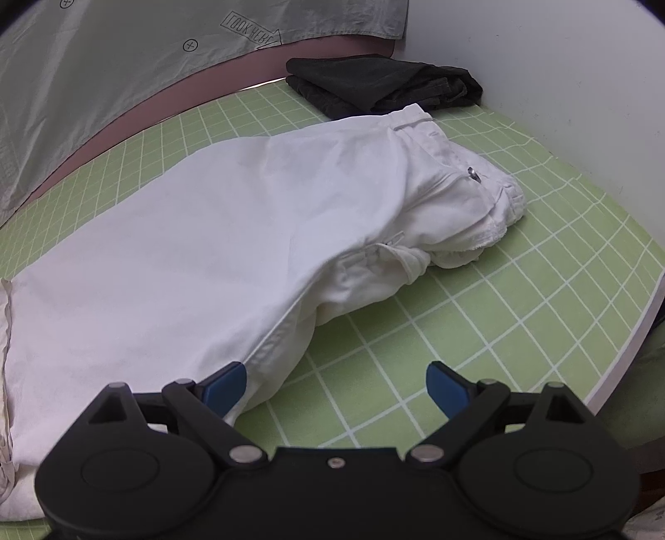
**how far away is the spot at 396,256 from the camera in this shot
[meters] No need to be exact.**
0.17 meters

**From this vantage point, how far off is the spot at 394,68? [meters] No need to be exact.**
0.37 meters

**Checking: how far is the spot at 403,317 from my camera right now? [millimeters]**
221 millimeters

